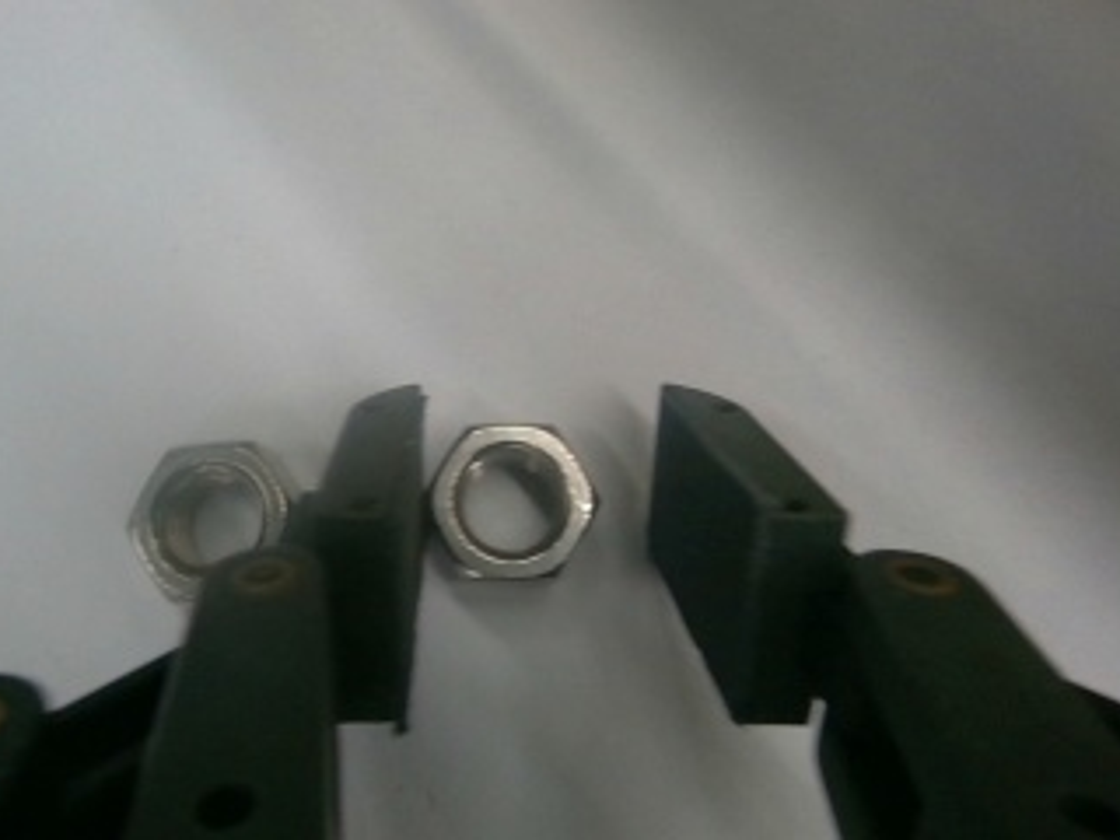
Could you tell me whether the nut at (526, 449) would fit into a gap 0.9 cm wide? Answer yes or no. No.
How far does the nut at (526, 449) lie from the point of view of this shot? The nut at (526, 449) sits about 10.1 cm away.
